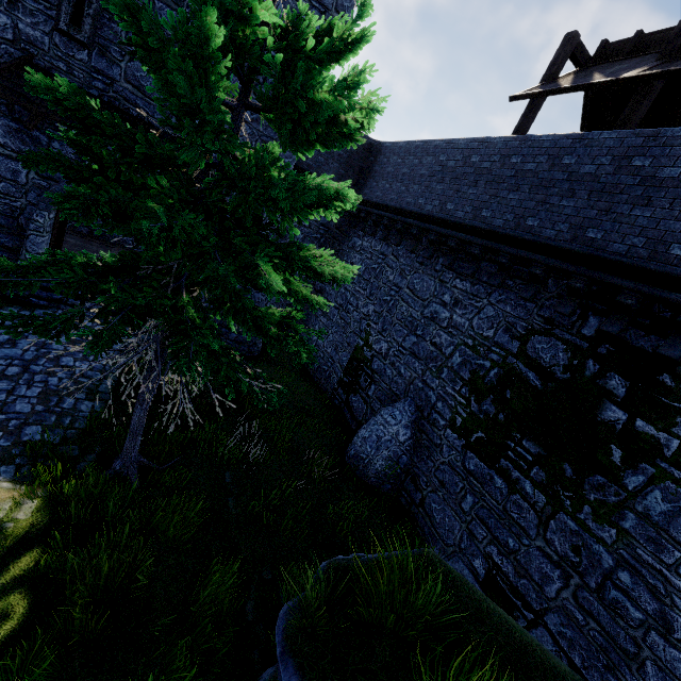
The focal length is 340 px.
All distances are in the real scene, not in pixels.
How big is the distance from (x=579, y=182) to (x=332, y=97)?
6538 mm

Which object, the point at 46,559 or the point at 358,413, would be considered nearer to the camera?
the point at 46,559

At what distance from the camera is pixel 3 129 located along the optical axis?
910cm

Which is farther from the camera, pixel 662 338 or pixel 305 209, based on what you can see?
pixel 662 338

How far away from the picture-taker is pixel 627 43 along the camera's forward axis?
9.55 metres

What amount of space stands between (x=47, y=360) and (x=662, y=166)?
13.9 metres

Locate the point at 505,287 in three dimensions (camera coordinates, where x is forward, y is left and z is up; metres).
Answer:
(9.00, -4.37, 1.39)

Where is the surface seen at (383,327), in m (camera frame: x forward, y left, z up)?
(12.78, -1.62, 0.50)

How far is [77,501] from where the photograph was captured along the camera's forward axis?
5.70 metres

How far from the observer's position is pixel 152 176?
183 inches

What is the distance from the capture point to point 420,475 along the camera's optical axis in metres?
9.84

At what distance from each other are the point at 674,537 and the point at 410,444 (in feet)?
18.8

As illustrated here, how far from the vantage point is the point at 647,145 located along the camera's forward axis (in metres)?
6.66

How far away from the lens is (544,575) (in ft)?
22.4

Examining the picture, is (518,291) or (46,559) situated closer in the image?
(46,559)

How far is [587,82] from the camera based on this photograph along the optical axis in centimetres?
797

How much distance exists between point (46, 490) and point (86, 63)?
35.2 feet

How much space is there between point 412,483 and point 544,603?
3.93m

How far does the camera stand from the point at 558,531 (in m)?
6.80

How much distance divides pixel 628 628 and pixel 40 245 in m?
16.6

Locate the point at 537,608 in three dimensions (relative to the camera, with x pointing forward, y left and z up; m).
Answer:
(6.79, -3.93, -5.33)

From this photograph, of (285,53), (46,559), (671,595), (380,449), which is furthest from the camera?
(380,449)

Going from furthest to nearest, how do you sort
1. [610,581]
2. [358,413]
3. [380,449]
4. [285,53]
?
[358,413] > [380,449] > [610,581] > [285,53]
